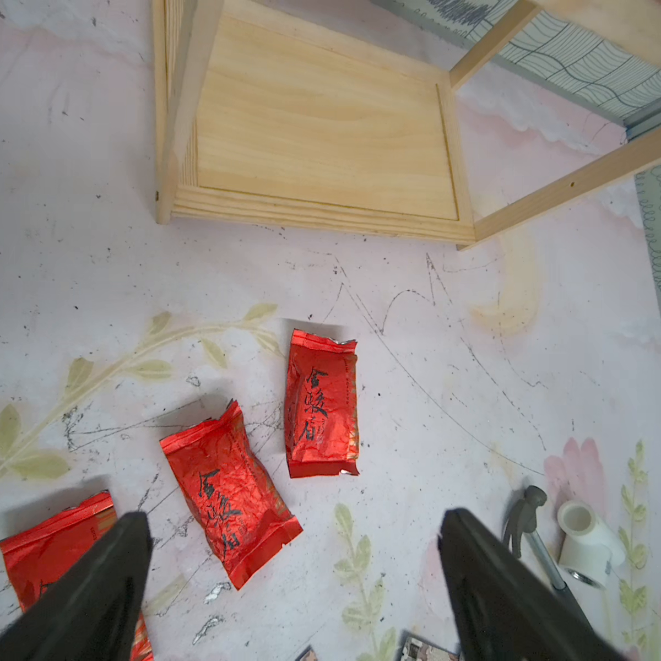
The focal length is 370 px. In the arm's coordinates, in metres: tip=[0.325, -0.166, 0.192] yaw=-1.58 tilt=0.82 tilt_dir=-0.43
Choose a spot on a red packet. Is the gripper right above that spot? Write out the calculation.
Red packet: pixel (238, 508)
Going straight down, the gripper lands at: (197, 471)
Error right in the image ~ 0.025 m
Error up in the image ~ -0.021 m
Image right, in the arm's axes = (cos(yaw), sin(yaw)) = (cos(-1.58), sin(-1.58)) = (-0.009, -1.000)
Image up, in the arm's axes = (-sin(yaw), cos(yaw)) = (1.000, -0.009)
Move = error right * image right + error up * image up = 0.025 * (-0.009, -1.000) + (-0.021) * (1.000, -0.009) = (-0.021, -0.025) m
Target = tip + move = (0.325, -0.166) + (-0.021, -0.025) = (0.304, -0.191) m
Distance to move = sqrt((-0.021)**2 + (-0.025)**2) = 0.033 m
Lined up (within 0.02 m)? 0.033 >= 0.02, so no
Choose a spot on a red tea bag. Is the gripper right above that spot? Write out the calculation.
Red tea bag: pixel (43, 552)
Going straight down, the gripper lands at: (197, 471)
Error right in the image ~ -0.078 m
Error up in the image ~ -0.036 m
Image right, in the arm's axes = (cos(yaw), sin(yaw)) = (cos(-1.58), sin(-1.58)) = (-0.009, -1.000)
Image up, in the arm's axes = (-sin(yaw), cos(yaw)) = (1.000, -0.009)
Move = error right * image right + error up * image up = -0.078 * (-0.009, -1.000) + (-0.036) * (1.000, -0.009) = (-0.035, 0.078) m
Target = tip + move = (0.325, -0.166) + (-0.035, 0.078) = (0.290, -0.088) m
Distance to move = sqrt((-0.035)**2 + 0.078**2) = 0.085 m
Lined up (within 0.02 m)? 0.085 >= 0.02, so no
